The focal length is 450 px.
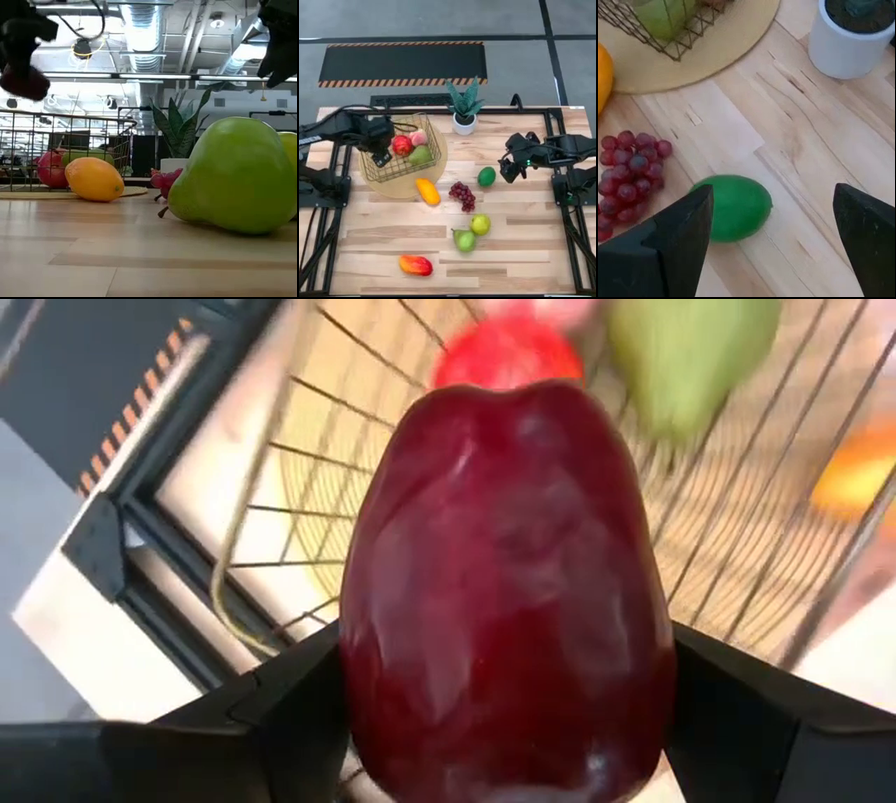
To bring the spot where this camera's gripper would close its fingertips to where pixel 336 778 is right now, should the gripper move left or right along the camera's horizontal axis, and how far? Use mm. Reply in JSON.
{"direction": "left", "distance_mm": 33}

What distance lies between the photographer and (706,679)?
0.076m

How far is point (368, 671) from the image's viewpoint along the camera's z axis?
7.6 cm

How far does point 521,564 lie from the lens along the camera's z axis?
2.77 inches

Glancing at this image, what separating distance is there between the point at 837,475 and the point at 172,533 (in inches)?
16.23

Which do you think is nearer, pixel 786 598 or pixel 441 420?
pixel 441 420

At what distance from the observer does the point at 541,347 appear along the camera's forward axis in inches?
8.76

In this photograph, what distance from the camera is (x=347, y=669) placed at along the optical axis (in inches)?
3.16

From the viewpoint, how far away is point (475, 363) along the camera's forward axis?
22.6 cm

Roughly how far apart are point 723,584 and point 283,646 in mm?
298

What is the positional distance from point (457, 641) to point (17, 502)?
1978 millimetres

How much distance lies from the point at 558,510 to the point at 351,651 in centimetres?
4.2

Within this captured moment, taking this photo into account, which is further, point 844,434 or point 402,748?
point 844,434

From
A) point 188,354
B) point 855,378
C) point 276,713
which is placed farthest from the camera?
point 188,354

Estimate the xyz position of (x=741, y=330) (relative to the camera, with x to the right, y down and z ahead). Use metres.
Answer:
(0.136, -0.106, 0.211)

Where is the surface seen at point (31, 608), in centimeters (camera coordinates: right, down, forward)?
(-35.1, 4.3, 37.5)

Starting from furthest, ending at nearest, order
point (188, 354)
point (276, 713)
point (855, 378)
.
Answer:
point (188, 354) → point (855, 378) → point (276, 713)

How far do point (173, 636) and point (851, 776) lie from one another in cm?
38.1

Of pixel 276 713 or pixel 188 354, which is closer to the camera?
pixel 276 713

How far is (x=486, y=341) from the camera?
22.5 cm

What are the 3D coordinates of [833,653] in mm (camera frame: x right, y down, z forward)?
(223, 57, 262)

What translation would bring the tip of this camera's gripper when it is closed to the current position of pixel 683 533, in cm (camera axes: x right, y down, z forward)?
(13.0, -3.3, 16.3)

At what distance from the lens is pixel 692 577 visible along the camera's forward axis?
0.897ft

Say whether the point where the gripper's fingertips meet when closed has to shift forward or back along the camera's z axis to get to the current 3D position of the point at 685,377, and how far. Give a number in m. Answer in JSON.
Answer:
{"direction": "forward", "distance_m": 0.113}

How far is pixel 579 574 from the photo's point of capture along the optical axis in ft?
0.234

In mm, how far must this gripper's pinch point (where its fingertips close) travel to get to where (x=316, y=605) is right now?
244

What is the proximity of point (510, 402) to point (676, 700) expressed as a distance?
63 mm
